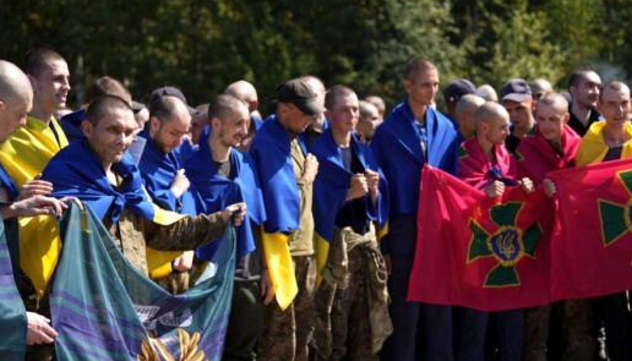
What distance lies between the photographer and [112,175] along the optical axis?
6.64 meters

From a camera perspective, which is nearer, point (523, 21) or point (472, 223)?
point (472, 223)

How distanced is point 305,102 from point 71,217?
7.85ft

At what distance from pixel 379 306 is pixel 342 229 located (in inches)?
23.0

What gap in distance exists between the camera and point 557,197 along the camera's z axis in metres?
8.99

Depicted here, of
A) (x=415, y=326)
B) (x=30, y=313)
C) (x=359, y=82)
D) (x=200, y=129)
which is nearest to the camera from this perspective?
(x=30, y=313)

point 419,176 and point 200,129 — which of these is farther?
point 200,129

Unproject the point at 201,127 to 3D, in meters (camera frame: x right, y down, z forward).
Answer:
(-0.94, -0.43, 10.49)

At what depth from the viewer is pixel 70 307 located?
6.11m

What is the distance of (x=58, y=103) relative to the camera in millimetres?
7204

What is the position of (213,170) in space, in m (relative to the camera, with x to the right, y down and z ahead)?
(-0.62, -0.06, 7.79)

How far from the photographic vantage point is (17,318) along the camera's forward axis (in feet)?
18.8

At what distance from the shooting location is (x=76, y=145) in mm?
6490

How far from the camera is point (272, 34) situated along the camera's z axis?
3292 centimetres

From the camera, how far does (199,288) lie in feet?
22.9

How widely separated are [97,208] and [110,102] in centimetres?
56

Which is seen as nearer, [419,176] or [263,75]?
[419,176]

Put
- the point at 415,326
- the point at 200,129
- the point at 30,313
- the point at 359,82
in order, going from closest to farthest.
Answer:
the point at 30,313
the point at 415,326
the point at 200,129
the point at 359,82

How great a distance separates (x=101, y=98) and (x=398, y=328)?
3209 millimetres

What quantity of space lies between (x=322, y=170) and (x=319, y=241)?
0.48 m

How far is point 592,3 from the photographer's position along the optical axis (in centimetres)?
3237

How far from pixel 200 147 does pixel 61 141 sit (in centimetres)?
111

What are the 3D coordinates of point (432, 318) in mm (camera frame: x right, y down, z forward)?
(819, 969, 8920)
